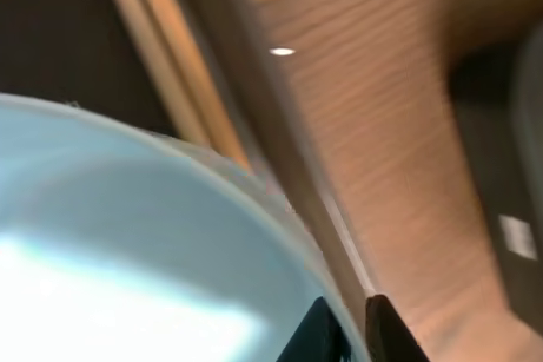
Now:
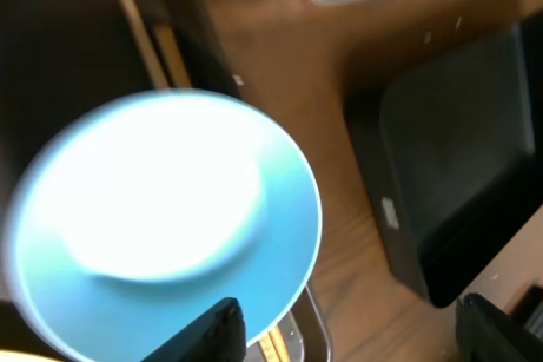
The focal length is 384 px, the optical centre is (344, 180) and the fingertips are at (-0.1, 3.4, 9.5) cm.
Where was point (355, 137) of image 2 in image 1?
[462, 122]
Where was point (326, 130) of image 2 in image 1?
[419, 115]
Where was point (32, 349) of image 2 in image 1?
out of view
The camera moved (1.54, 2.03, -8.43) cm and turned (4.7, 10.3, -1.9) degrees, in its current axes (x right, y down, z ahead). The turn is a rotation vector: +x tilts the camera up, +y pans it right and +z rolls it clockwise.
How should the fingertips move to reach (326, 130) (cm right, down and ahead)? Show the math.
Match in image 1: (419, 115)
Lens distortion: small
Without the rotation = (419, 115) rotated by (-4.7, -10.3, 1.9) degrees = (350, 149)
Disparity in x = 350 - 326 = 24 px
Pixels from centre = 350 - 344 = 6 px
Depth = (focal length * move right - pixels from centre * move ahead) / disparity = (384 * 1.54 - 6 * (-8.43)) / 24 = (591.36 - (-50.58)) / 24 = 641.94 / 24 = 26.7 cm
Right of the camera = (x - centre x) * depth / focal length = (326 - 344) * 26.7 / 384 = -1.3 cm
Down from the camera = (y - centre y) * depth / focal length = (130 - 180) * 26.7 / 384 = -3.5 cm
Offset = (right, down, depth) - fingertips = (-1.3, -3.5, 26.7) - (-0.1, 3.4, 9.5) = (-1.2, -6.9, 17.2) cm
Between the fingers? no
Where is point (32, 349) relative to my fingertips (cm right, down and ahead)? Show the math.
Match in image 1: out of view, so can't triangulate
Estimated depth ~ 16.8 cm
Right of the camera ~ -13.8 cm
Down from the camera ~ 7.5 cm
Offset = (right, down, depth) - fingertips = (-13.8, 7.5, 16.8) - (-0.1, 3.4, 9.5) = (-13.7, 4.1, 7.3) cm
Between the fingers? no
